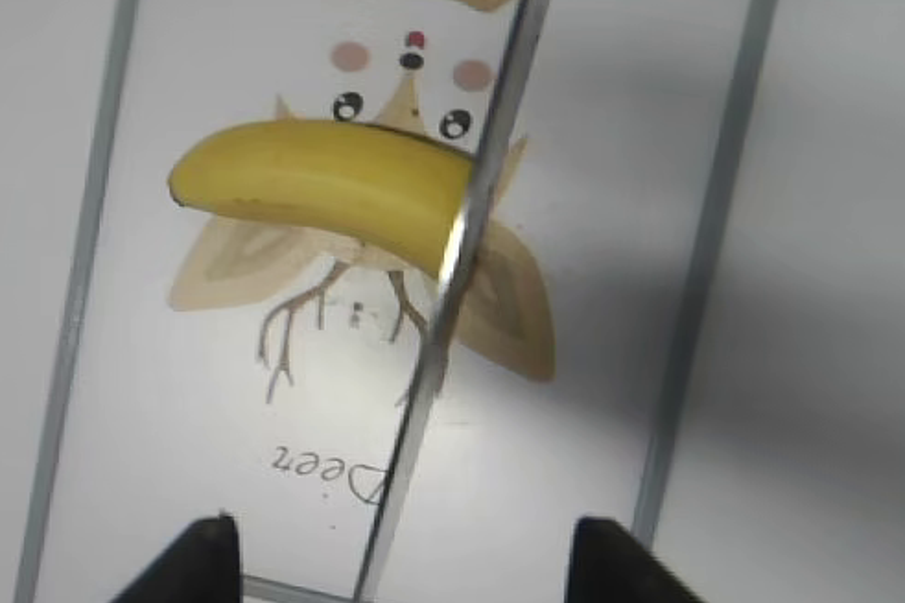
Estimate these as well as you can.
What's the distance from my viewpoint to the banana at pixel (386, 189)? Roughly 28.1 cm.
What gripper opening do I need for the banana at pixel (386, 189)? I'd say 3.4 cm.
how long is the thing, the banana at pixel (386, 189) I'd say 8.6 cm.
